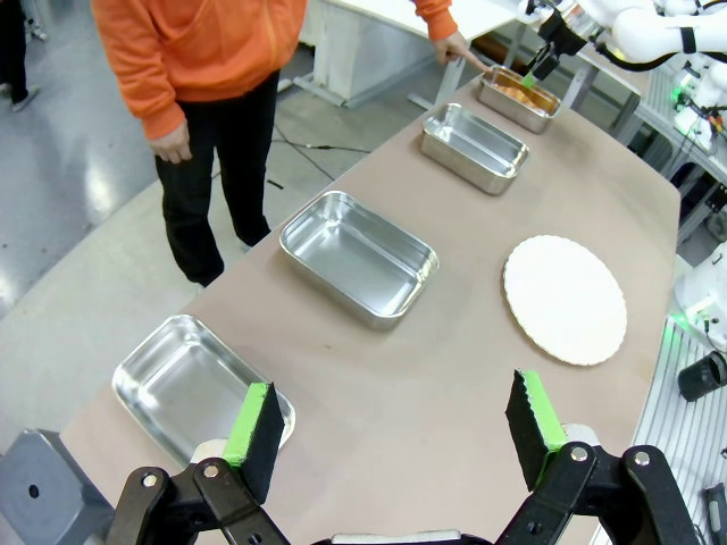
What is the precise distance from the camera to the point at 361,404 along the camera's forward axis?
461mm

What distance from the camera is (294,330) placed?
1.629 feet

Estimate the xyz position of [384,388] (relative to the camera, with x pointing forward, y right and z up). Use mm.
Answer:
(475, 25, -130)

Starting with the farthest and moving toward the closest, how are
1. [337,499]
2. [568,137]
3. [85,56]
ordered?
[85,56], [568,137], [337,499]

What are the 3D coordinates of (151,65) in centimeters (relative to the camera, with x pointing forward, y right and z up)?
(58.8, -37.1, 37.4)

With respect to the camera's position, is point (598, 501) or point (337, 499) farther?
point (337, 499)

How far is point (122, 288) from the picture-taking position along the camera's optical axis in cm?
145.0

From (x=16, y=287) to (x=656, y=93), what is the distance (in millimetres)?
2813

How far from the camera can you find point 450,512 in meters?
0.405

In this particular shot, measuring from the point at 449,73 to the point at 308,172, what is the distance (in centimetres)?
81.6

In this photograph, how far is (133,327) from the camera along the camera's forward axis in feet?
4.524

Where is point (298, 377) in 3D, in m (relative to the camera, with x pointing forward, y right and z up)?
(0.467, -0.076, -0.115)

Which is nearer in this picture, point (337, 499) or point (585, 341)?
point (337, 499)

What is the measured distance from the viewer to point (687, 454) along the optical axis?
1.815 ft

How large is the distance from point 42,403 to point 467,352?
1524 millimetres

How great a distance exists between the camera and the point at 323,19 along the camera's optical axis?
186.3 centimetres

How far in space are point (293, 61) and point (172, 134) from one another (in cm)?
198.9

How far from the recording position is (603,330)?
0.552 m

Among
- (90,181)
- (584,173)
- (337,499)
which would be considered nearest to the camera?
(337,499)

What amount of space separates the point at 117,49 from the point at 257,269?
0.460m

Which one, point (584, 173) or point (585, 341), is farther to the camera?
point (584, 173)

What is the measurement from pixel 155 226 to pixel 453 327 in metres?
1.515

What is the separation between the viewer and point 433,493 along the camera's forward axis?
1.363ft
